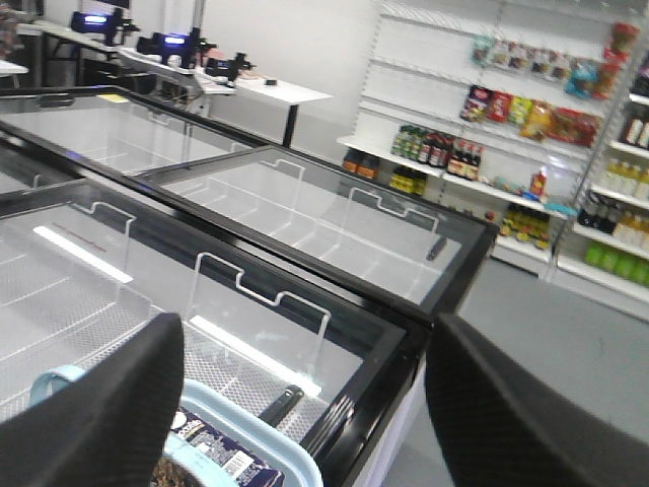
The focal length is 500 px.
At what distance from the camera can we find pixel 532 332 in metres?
2.91

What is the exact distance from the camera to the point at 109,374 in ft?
0.28

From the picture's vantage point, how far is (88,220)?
48.05 inches

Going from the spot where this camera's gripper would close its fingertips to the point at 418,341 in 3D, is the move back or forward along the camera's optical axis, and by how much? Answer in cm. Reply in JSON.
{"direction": "forward", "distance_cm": 81.9}

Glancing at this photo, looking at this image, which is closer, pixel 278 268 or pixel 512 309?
pixel 278 268

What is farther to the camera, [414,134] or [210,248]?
[414,134]

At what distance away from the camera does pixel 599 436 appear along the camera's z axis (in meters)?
0.07

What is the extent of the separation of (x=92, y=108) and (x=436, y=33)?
2844 mm

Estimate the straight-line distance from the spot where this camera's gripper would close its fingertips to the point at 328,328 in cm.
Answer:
87.1

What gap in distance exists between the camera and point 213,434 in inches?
16.76

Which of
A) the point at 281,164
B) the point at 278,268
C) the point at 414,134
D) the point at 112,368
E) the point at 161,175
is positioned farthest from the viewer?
the point at 414,134

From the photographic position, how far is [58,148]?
1.46 m

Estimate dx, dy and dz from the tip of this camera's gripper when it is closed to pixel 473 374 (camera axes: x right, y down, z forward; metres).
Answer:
(0.030, -0.001, -0.026)

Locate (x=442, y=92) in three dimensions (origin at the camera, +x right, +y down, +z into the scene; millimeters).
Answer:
(1045, -1037, 4059)

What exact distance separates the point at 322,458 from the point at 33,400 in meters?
0.40

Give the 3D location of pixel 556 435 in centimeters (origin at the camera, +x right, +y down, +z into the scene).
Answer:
(3.5, 3.1, 7.3)

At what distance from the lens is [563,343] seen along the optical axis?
2.87 metres

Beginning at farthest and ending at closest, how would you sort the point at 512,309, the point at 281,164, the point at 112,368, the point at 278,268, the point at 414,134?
the point at 414,134
the point at 512,309
the point at 281,164
the point at 278,268
the point at 112,368

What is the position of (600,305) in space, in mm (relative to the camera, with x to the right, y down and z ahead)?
(1976, 581, 3473)

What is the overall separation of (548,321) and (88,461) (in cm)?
339.2

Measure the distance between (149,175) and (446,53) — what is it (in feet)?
10.44

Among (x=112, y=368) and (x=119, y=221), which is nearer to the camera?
(x=112, y=368)

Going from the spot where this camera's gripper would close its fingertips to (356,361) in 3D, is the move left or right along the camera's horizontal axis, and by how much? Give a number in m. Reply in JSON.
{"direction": "right", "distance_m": 0.076}

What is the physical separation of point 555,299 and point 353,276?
2764 mm

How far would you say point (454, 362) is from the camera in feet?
0.34

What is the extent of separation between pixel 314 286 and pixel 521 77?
334.0cm

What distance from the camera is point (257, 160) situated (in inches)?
72.28
